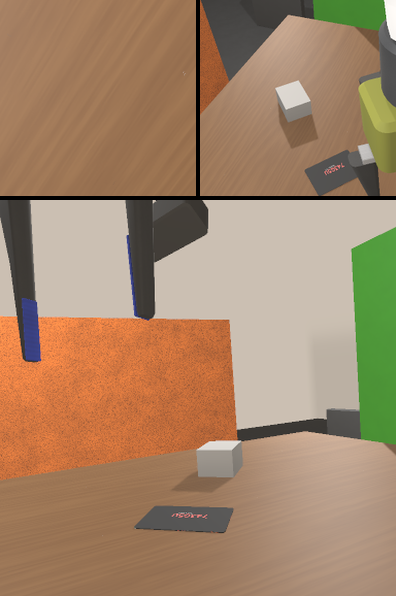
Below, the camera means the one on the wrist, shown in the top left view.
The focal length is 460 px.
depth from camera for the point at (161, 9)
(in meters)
Around 0.23 m.
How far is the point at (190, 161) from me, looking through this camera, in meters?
Around 0.27 m.
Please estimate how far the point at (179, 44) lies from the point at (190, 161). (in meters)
Around 0.07 m.
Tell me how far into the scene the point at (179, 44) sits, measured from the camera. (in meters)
Around 0.24 m.
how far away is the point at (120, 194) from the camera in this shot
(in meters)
Around 0.28 m.
